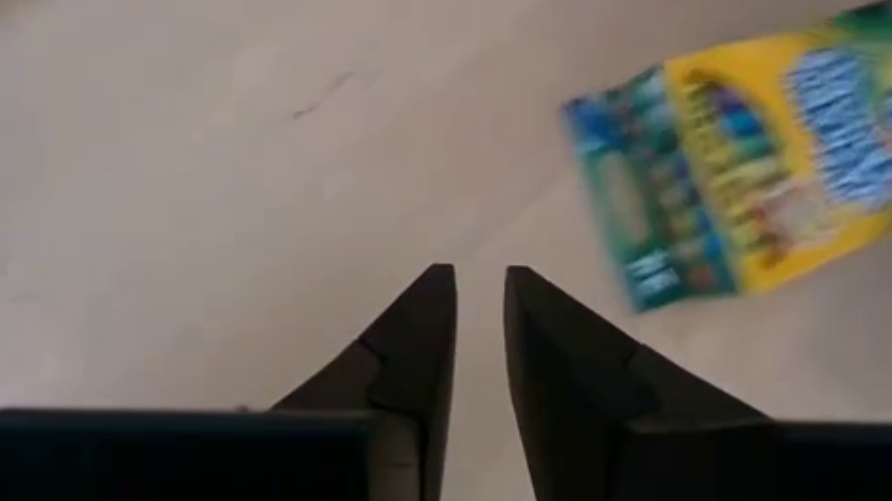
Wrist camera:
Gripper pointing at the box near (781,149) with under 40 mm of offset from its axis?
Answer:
Nope.
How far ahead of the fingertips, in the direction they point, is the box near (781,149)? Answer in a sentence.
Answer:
The forward offset of the box near (781,149) from the gripper's fingertips along the gripper's pointing direction is 0.074 m.
